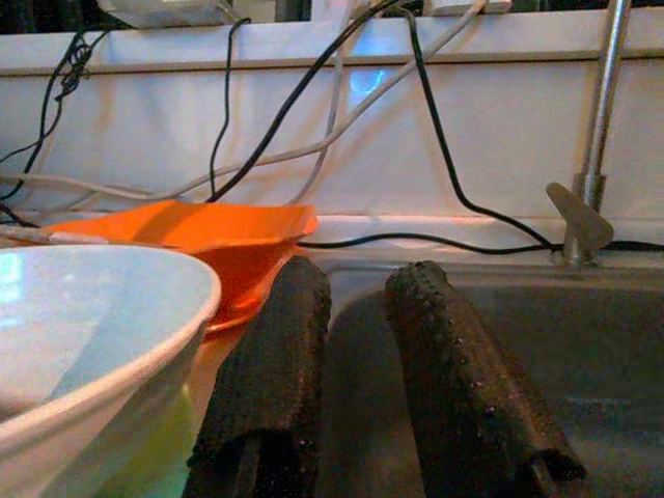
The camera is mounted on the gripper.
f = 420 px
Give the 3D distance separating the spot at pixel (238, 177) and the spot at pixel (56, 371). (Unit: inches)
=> Around 11 inches
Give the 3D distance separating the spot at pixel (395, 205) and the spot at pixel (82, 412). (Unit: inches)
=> Around 17 inches
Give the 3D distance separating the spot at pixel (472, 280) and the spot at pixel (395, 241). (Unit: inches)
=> Around 4 inches
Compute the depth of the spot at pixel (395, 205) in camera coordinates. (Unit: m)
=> Around 0.47 meters
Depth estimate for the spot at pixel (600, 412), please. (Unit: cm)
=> Around 39 centimeters
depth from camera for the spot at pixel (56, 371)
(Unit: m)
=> Around 0.17 meters
